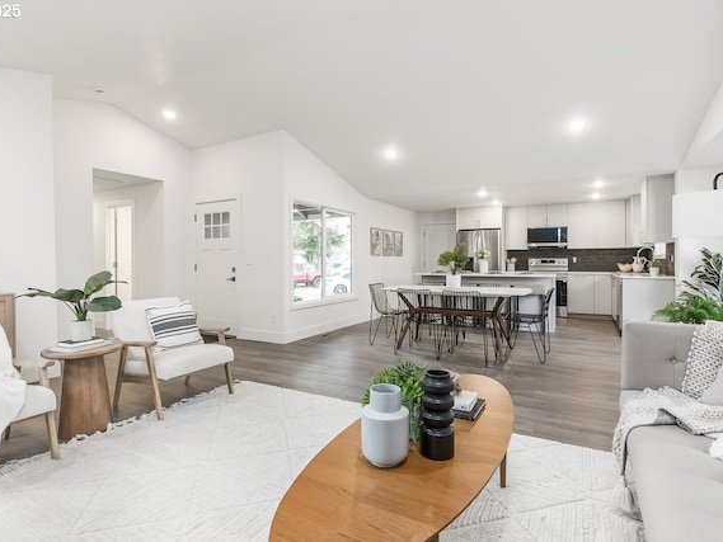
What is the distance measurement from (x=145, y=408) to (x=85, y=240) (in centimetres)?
296

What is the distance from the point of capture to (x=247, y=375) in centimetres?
395

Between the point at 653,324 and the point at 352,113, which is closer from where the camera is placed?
the point at 653,324

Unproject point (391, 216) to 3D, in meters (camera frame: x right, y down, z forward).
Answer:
(0.64, -1.13, 8.37)

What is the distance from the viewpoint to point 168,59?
3.86 m

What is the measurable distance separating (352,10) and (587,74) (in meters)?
2.33

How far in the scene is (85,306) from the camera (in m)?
2.77

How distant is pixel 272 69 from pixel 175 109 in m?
1.70

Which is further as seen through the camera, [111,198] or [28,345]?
[111,198]

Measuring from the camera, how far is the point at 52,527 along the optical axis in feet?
5.64

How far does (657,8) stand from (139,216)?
649 cm

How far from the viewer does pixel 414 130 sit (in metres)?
5.20

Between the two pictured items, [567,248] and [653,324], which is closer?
[653,324]

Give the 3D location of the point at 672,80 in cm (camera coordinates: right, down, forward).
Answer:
(295, -181, 378)

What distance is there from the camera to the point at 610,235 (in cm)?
762

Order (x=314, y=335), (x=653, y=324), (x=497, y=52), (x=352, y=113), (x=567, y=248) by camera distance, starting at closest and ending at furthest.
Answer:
(x=653, y=324) < (x=497, y=52) < (x=352, y=113) < (x=314, y=335) < (x=567, y=248)

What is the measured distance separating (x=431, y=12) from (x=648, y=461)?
347 cm

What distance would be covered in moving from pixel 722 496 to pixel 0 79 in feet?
18.0

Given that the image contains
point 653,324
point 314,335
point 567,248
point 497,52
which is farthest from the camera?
point 567,248

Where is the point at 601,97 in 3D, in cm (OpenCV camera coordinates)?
(248, -180, 413)

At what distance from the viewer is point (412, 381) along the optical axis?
1.52 meters

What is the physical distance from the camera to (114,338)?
3021 mm

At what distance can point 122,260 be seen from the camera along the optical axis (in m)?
6.58
